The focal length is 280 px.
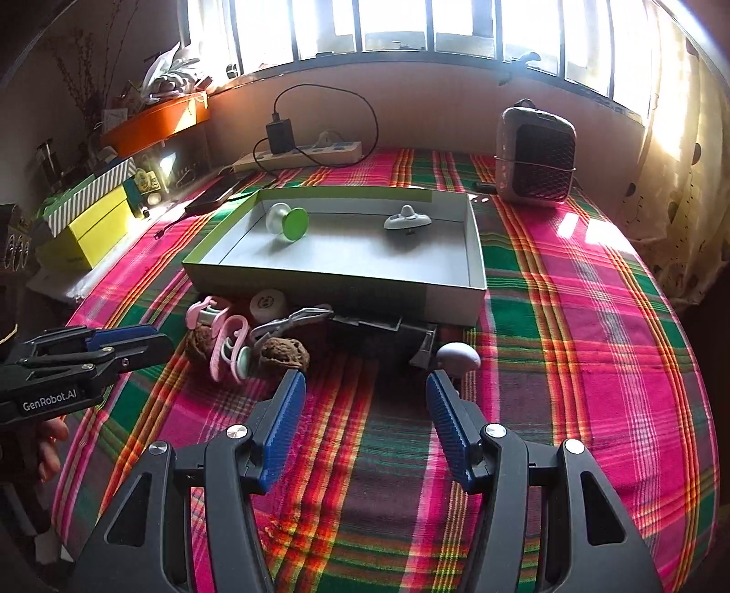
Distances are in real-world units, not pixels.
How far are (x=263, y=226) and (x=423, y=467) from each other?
288 millimetres

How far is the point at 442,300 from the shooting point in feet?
0.567

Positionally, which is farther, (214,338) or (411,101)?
(411,101)

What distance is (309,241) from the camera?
0.269 m

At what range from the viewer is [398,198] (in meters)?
0.276

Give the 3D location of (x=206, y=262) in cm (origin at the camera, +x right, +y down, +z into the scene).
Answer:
(-14.9, -4.1, 23.6)

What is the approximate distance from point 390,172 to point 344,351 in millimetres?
332

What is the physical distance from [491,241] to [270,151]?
0.473 meters

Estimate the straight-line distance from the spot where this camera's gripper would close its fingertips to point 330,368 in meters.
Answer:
0.047

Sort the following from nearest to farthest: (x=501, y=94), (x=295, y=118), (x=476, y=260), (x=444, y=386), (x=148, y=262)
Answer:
(x=444, y=386), (x=476, y=260), (x=148, y=262), (x=501, y=94), (x=295, y=118)

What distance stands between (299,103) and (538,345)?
2.006 feet

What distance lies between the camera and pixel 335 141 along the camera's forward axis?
49.5cm

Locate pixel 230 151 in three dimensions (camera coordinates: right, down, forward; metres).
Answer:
(-0.330, -0.385, 0.565)

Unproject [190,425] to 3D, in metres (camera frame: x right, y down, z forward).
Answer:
(-0.111, 0.077, 0.143)

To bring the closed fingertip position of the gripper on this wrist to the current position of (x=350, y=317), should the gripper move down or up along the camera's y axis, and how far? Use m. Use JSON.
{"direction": "up", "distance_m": 0.030}

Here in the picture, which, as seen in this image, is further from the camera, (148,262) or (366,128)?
(366,128)

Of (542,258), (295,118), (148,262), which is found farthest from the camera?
(295,118)

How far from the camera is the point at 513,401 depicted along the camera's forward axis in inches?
5.64

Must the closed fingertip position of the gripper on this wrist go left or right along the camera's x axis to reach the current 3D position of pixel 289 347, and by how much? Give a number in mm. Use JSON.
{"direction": "left", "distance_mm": 42}

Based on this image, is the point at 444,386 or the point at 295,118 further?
the point at 295,118

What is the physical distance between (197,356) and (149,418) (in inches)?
2.55

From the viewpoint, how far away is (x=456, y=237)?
10.15 inches

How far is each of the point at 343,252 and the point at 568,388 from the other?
0.214 meters

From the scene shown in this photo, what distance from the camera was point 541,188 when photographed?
0.929 feet

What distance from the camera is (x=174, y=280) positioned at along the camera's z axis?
252mm

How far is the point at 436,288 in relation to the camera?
6.57 inches

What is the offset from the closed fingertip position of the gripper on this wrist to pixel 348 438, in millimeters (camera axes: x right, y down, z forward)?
(-9, 35, 10)
